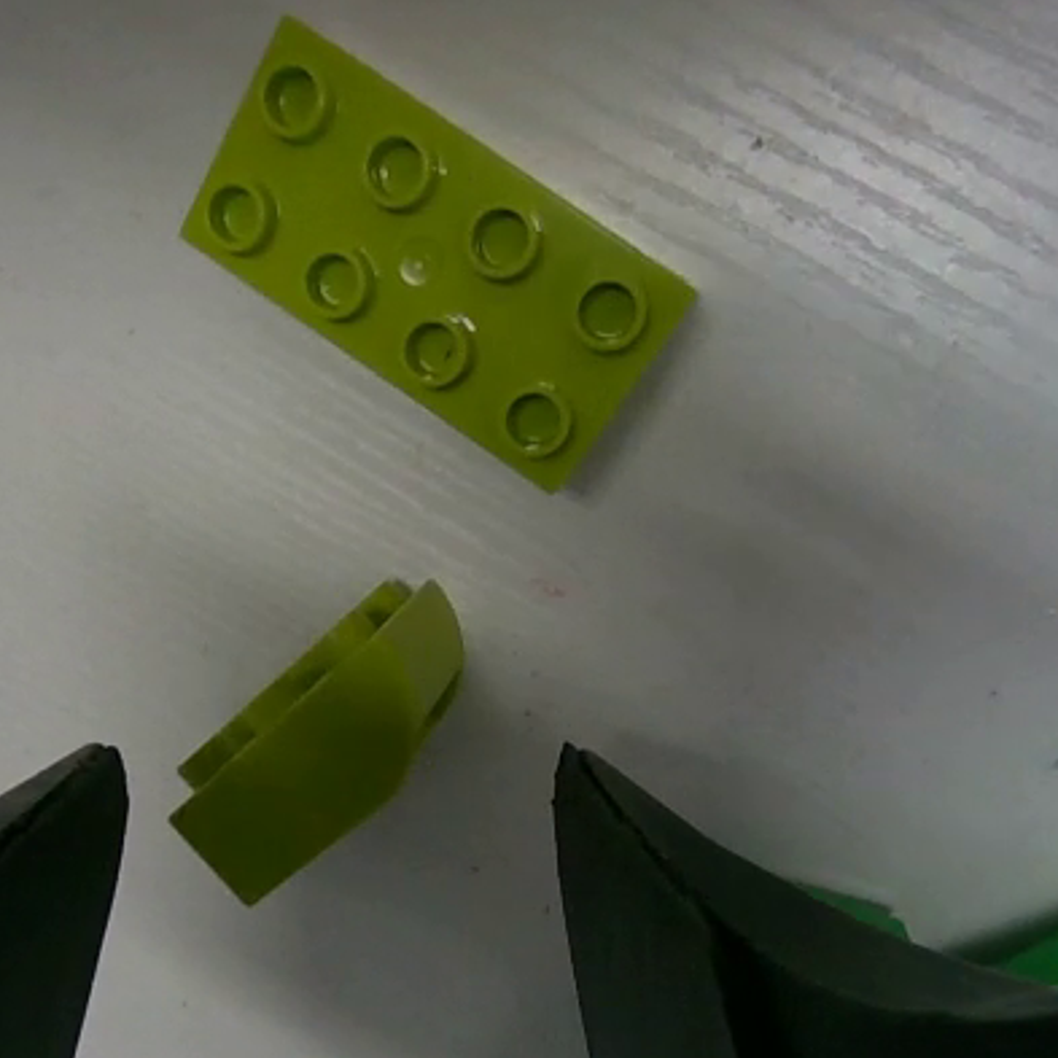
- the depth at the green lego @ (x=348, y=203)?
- 5.4 inches.
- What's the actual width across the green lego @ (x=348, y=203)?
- 1.2 inches.
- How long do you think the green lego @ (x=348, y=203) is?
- 2.4 inches.
